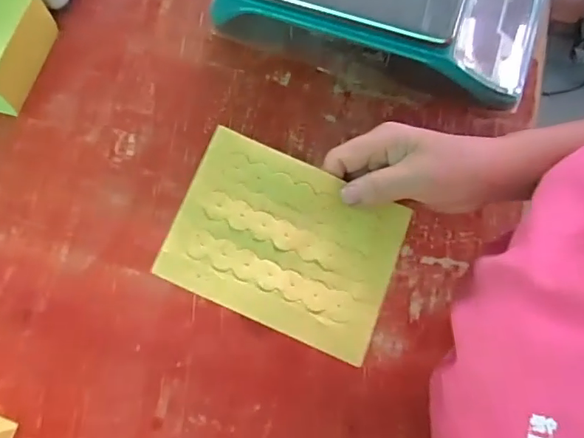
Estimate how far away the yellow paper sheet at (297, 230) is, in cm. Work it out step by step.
Opposite edges: (183, 198), (387, 289)
True size ≈ 16.3 cm
Apparent size = √((387 − 183)² + (289 − 198)²) = 223 px
Focal length ≈ 510 px
Depth = focal length × true size / apparent size = 510 × 16.3 / 223 = 37.3 cm
